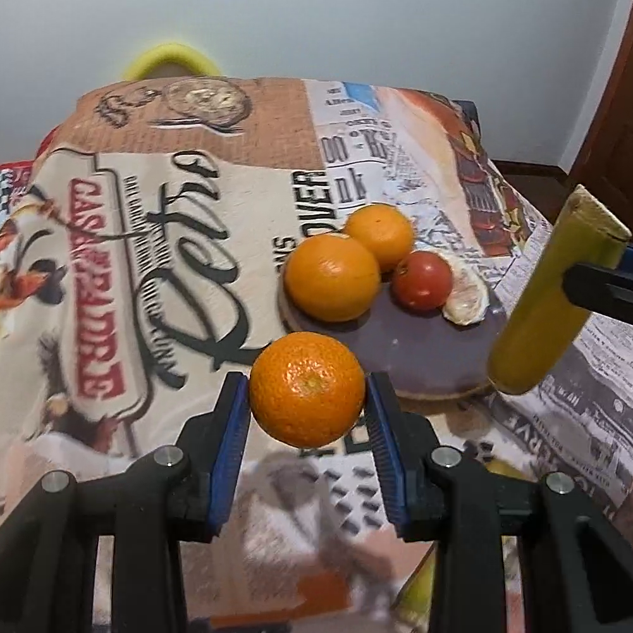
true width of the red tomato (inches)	2.0
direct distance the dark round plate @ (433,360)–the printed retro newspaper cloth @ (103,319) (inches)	9.9
